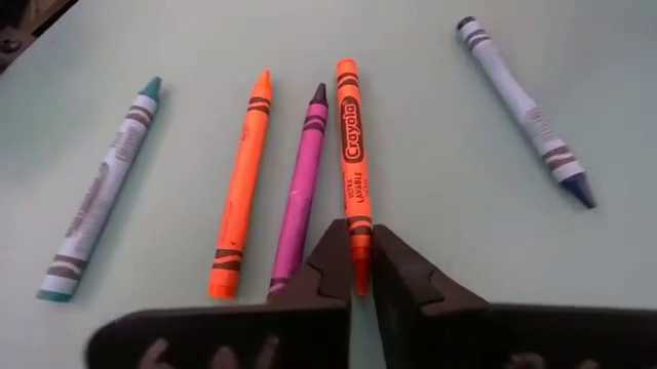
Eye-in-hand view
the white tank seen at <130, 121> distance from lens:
can't see any white tank
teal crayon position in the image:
<101, 192>
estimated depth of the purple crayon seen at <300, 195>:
10.9 cm
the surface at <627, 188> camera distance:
10.5 cm
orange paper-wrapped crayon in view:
true
